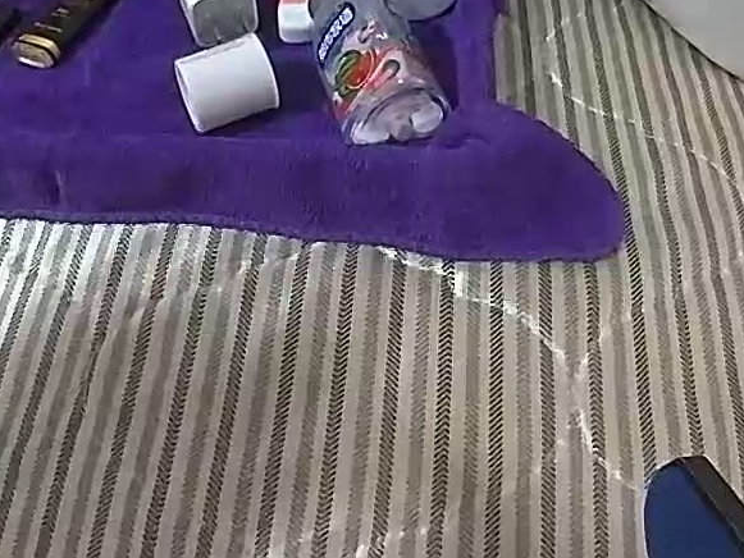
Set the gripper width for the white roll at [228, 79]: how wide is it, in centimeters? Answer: 3.4 cm.
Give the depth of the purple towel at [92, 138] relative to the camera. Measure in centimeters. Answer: 24.9 cm.
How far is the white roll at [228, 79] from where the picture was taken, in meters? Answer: 0.275 m.
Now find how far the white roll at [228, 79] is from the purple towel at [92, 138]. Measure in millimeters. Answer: 54 mm.
